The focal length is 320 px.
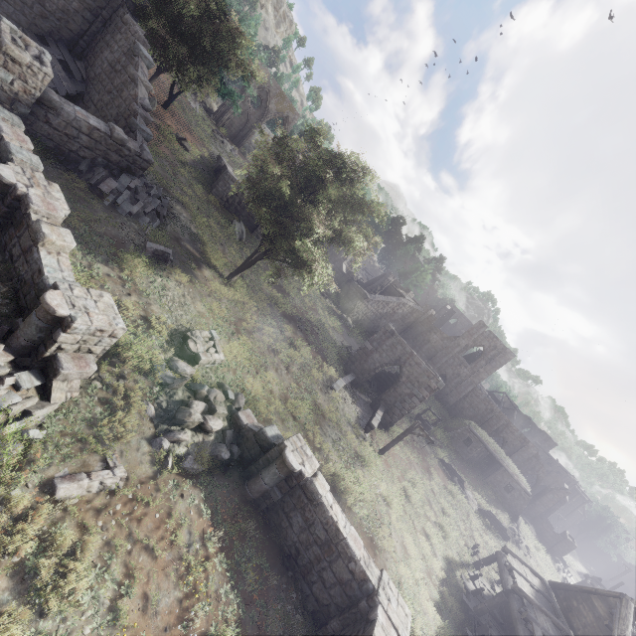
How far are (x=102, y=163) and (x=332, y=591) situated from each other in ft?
61.1

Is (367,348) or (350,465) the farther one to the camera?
(367,348)

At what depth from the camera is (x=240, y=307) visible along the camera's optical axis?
1819cm

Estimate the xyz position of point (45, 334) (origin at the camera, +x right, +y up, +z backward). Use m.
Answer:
(-6.08, -0.37, -7.08)

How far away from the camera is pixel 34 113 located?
11703mm

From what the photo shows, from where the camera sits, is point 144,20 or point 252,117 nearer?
point 144,20

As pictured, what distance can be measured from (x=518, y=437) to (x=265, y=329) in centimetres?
3729

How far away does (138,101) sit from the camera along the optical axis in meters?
15.4

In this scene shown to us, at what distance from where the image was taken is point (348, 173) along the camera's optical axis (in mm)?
14984

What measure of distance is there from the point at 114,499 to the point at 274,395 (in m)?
8.46

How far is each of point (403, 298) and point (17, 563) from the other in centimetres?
3979

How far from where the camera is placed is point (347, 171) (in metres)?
15.0

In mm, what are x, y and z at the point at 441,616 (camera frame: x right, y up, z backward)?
(5663, -13668, -14555)

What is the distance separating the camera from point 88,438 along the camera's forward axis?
7352mm

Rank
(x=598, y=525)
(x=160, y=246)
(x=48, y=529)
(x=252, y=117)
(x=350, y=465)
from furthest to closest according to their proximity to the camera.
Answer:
(x=598, y=525)
(x=252, y=117)
(x=350, y=465)
(x=160, y=246)
(x=48, y=529)

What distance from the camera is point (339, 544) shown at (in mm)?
9266

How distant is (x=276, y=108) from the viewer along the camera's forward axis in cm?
4500

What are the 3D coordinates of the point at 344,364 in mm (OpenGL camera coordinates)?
(2090, -3667, -25234)

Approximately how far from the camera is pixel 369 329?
41406 mm

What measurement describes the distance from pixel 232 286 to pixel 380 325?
1049 inches

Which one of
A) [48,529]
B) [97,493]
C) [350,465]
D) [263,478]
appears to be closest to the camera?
[48,529]

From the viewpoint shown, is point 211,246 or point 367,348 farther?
point 367,348

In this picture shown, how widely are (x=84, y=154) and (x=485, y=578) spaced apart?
33211mm
